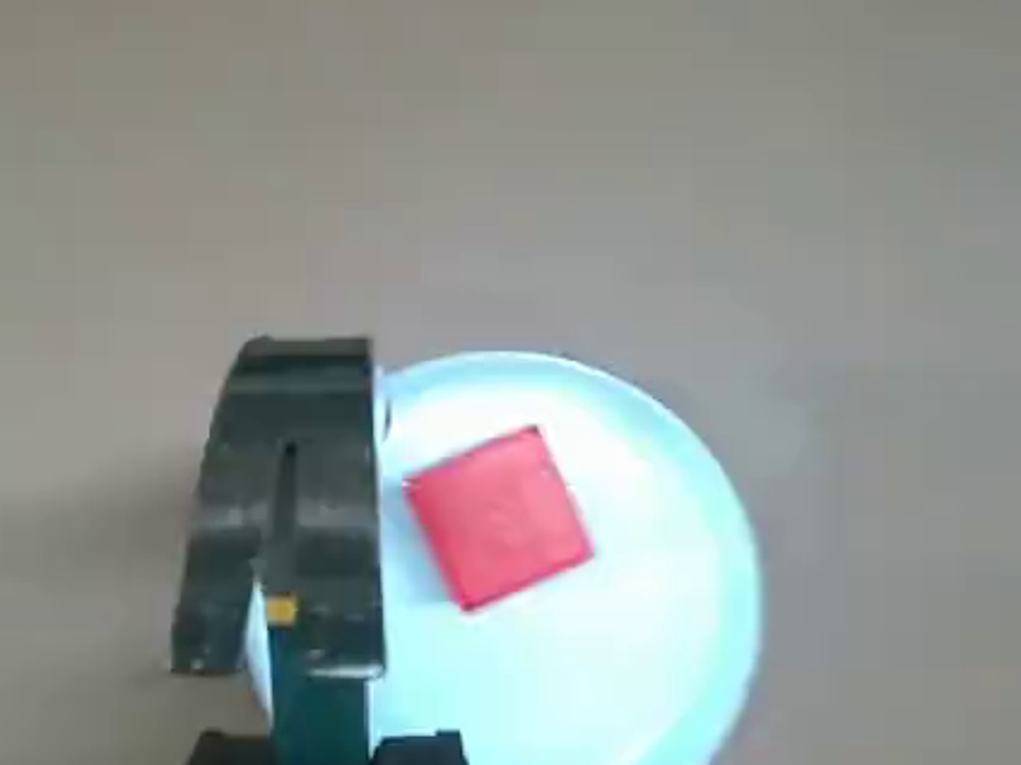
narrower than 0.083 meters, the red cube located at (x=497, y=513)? Yep
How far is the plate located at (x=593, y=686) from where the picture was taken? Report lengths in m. It's 0.345 meters away.
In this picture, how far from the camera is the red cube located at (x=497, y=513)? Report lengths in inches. Approximately 11.7 inches.
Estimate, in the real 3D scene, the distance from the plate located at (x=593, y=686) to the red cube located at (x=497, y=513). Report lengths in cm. They're about 9.1 centimeters apart.
